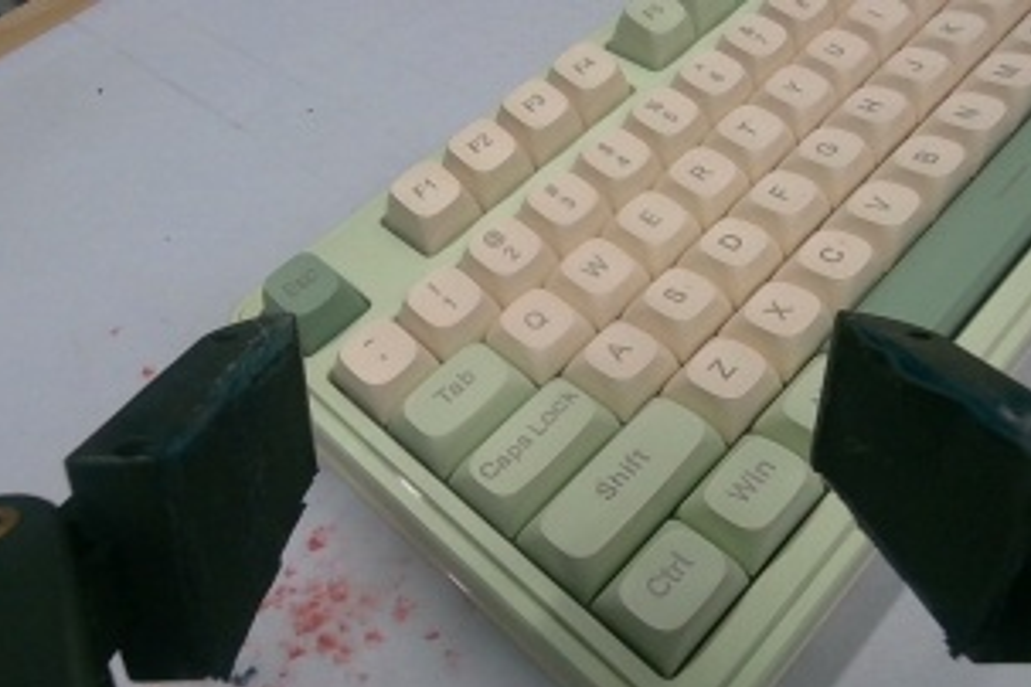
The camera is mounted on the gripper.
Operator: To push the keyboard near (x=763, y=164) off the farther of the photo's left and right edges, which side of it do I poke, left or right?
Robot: Right
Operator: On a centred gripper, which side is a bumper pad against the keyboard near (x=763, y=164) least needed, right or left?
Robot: Left
